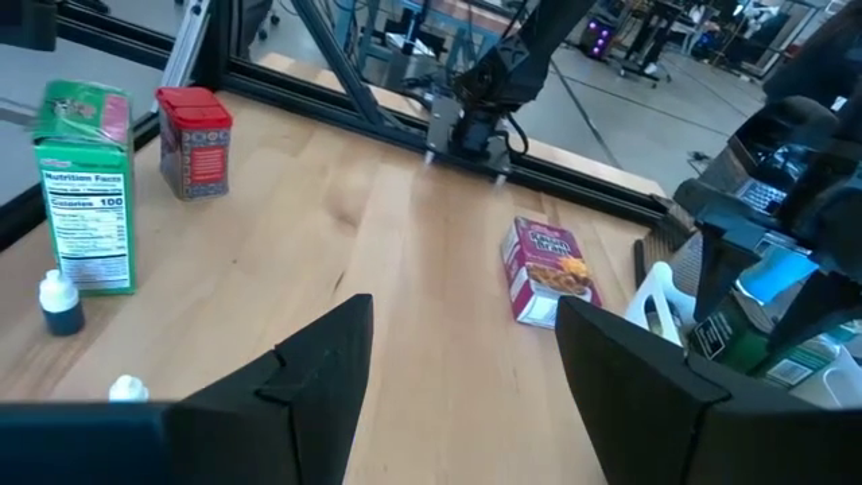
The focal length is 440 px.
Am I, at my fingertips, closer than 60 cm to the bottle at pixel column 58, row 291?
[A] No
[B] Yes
B

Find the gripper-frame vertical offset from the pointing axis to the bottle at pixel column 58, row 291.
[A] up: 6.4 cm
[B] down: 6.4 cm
B

